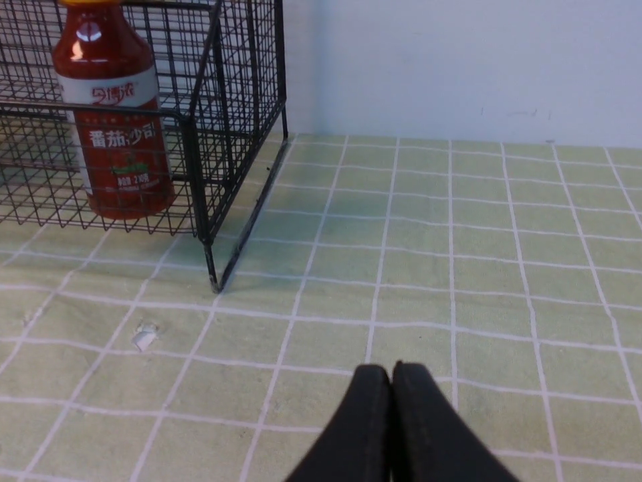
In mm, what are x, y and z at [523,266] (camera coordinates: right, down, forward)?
(143, 18, 418)

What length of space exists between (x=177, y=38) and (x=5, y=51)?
170 mm

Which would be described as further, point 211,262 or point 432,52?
point 432,52

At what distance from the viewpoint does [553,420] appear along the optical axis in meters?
0.31

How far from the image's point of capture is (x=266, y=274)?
41.4 centimetres

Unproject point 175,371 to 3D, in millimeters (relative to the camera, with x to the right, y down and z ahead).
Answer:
(-80, 72, 343)

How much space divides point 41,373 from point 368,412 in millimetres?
299

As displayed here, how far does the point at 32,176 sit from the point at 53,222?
2.71 inches

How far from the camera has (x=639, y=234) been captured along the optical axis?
45.2cm

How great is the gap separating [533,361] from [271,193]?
0.833 feet

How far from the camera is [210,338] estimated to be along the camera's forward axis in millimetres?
364

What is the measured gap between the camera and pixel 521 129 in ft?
1.88

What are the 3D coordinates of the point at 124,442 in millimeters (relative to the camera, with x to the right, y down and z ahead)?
(-96, 99, 305)

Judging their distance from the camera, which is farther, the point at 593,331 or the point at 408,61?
the point at 408,61

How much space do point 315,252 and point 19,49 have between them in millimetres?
371

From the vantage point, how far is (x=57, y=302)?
0.39m

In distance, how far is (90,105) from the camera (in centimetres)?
33.9

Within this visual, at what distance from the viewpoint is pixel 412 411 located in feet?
0.30

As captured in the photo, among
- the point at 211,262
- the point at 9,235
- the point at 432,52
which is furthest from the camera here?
the point at 432,52

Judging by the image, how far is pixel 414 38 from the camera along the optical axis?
535 millimetres

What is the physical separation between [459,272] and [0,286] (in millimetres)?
299

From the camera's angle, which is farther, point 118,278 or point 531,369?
point 118,278

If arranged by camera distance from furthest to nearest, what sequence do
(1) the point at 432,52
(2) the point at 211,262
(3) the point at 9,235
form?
(1) the point at 432,52
(3) the point at 9,235
(2) the point at 211,262
